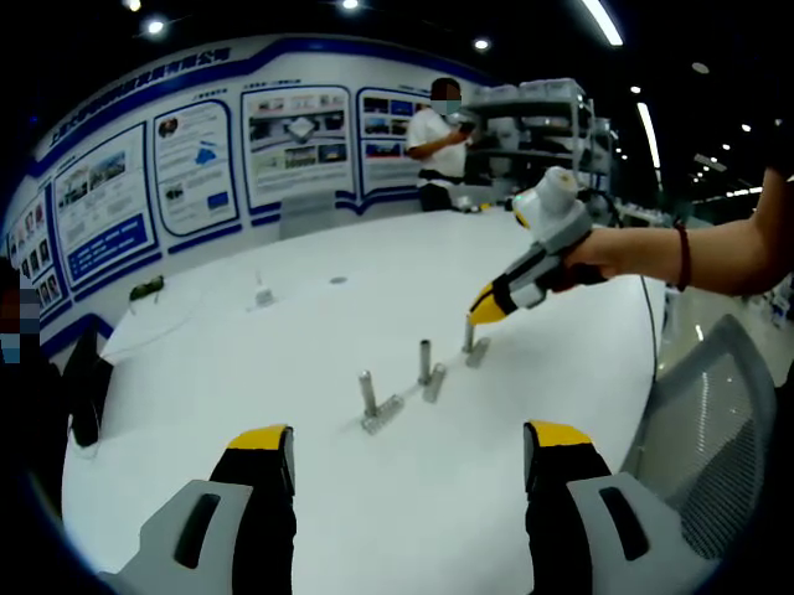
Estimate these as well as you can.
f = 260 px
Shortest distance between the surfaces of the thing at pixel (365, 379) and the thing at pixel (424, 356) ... 6.3 cm
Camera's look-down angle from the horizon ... 27°
